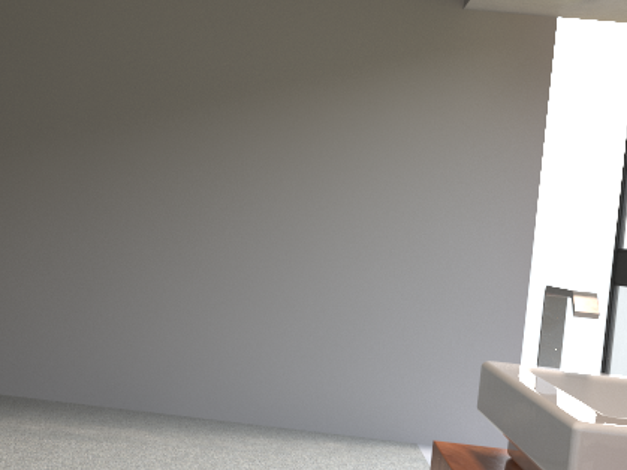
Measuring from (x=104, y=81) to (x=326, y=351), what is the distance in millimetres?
1889

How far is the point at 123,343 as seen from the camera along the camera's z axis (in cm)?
714

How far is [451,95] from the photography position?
282 inches

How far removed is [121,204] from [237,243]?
0.66 meters

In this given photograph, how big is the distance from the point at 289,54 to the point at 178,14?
64cm

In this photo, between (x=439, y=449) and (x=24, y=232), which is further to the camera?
(x=24, y=232)

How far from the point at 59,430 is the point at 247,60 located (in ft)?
7.42

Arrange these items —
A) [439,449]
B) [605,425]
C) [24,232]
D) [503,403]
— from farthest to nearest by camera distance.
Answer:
1. [24,232]
2. [439,449]
3. [503,403]
4. [605,425]

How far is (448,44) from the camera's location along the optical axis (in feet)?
23.5

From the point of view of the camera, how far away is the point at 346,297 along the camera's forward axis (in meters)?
7.15

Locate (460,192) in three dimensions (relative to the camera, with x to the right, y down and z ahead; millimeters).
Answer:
(767, -225, 7163)

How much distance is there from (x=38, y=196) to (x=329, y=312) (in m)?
1.70

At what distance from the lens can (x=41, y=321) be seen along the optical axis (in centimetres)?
713

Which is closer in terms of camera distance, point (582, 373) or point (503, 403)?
point (503, 403)

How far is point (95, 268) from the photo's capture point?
7138 millimetres

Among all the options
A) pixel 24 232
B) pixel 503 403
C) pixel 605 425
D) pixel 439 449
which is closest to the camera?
pixel 605 425

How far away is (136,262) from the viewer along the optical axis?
7142 mm

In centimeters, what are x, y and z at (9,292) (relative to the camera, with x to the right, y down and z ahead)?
(-166, 32, 713)

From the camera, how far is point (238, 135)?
715cm

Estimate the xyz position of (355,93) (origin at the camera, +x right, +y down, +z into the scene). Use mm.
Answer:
(218, -754, 7156)

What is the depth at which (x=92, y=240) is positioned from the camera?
714 cm

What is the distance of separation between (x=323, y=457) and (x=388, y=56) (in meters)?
2.19

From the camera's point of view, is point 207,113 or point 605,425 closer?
point 605,425
